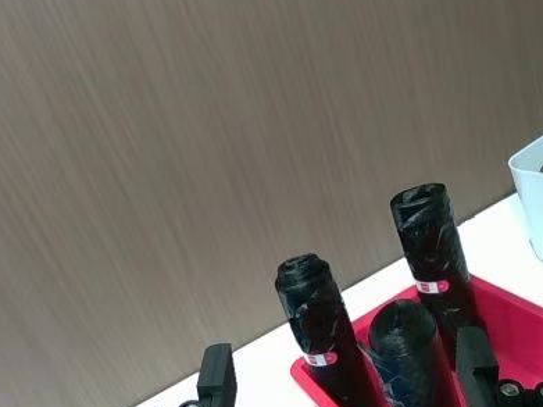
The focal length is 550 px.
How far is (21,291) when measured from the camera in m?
0.52

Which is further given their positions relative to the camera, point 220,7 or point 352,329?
point 220,7

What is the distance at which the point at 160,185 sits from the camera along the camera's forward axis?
1.786ft

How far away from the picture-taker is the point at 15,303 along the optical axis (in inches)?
20.57

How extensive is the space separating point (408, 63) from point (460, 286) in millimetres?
289

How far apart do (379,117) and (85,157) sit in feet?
1.03

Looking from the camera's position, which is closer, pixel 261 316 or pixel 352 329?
pixel 352 329

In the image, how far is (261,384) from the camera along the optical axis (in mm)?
555

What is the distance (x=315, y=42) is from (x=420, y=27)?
133 millimetres

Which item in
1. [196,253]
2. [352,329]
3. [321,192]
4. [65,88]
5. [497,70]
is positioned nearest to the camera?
[352,329]

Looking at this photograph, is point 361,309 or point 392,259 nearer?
point 361,309

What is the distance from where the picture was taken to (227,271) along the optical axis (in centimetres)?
59.2

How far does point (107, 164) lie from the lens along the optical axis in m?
0.52

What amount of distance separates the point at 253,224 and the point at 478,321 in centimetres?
25.0

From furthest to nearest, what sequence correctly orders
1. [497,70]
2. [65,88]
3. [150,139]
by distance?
[497,70], [150,139], [65,88]

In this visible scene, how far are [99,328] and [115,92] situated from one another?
0.751 feet

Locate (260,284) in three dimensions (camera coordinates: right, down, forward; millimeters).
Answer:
(-11, 88, 610)

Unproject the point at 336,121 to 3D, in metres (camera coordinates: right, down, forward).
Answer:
(0.073, -0.091, 0.597)

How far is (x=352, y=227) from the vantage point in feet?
2.09

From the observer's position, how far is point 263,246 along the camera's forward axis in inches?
23.63

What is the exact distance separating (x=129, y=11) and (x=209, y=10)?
0.07 metres

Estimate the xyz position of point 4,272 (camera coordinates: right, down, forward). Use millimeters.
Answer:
(-236, 61, 513)

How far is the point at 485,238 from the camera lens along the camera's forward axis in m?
0.65
